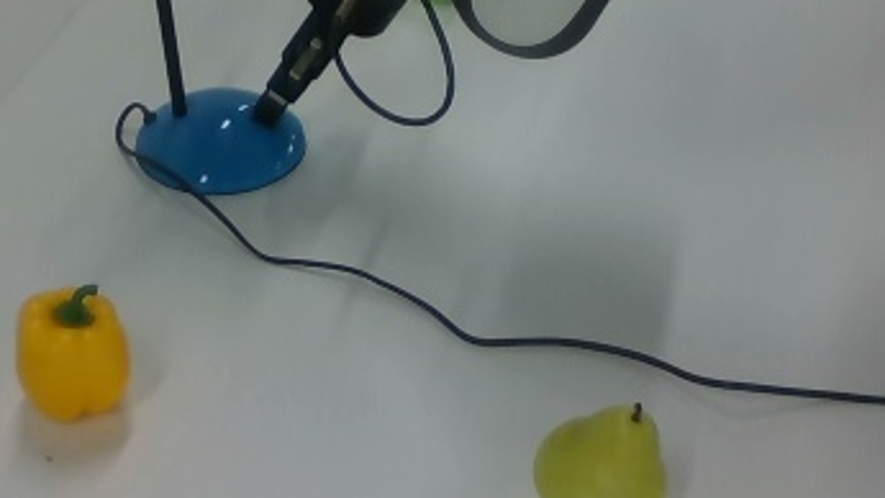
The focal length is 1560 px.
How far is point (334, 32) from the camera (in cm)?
115.3
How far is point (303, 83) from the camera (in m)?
1.159
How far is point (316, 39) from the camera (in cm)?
116.3
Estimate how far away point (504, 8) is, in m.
0.988
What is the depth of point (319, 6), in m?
1.148
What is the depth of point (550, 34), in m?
0.993
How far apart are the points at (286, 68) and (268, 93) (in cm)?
8.6
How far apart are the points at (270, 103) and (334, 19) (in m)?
0.118
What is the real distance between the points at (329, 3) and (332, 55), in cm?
5.6
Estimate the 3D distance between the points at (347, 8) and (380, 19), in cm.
2.8
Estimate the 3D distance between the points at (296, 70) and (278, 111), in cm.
9.3
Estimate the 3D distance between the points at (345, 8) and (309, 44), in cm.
4.3
